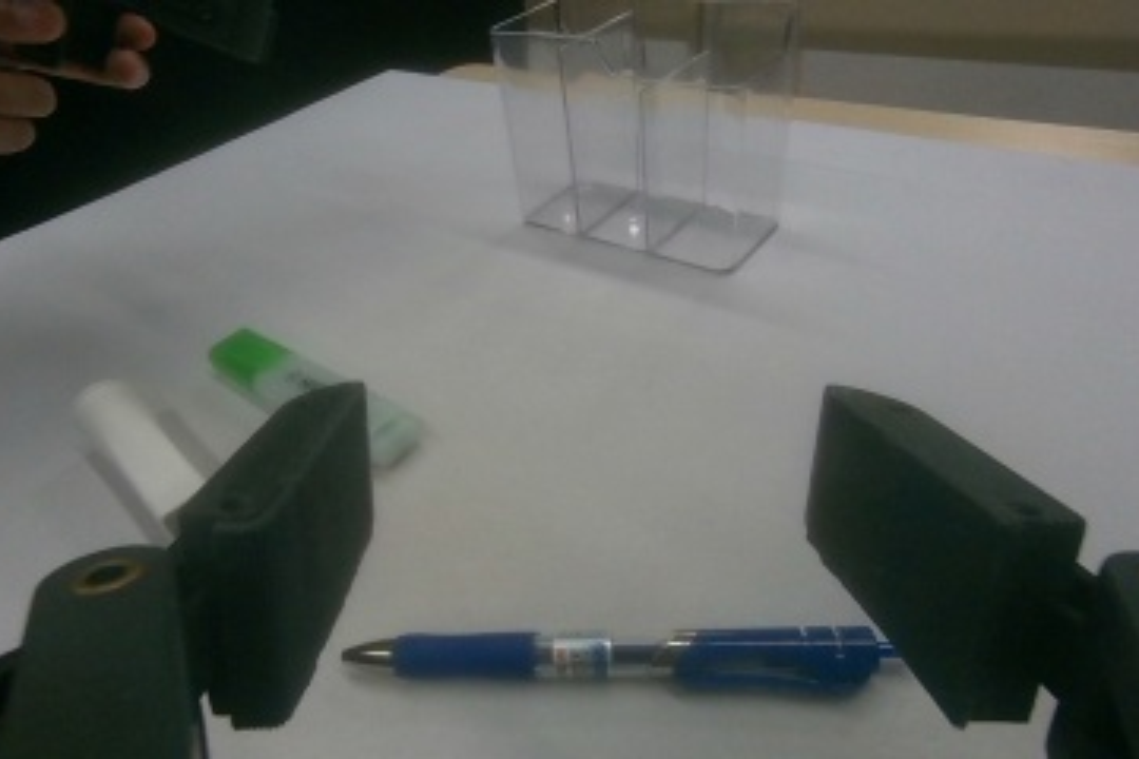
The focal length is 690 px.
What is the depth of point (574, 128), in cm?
32.4
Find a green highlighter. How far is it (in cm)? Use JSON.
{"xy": [273, 374], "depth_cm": 28.6}
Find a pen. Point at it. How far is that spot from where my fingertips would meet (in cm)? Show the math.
Where the fingertips would meet: pixel (581, 419), depth ≈ 11.2 cm
Pen: pixel (824, 659), depth ≈ 16.9 cm
Ahead = object depth − fingertip depth = 16.9 − 11.2 = 5.7 cm
Right of the fingertips ≈ 6.4 cm
Down from the fingertips ≈ 6.3 cm
Straight-line distance = √(ahead² + right² + down²) = √(5.7² + 6.4² + 6.3²) = 10.6 cm
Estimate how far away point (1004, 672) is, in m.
0.069
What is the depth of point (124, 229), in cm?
45.7
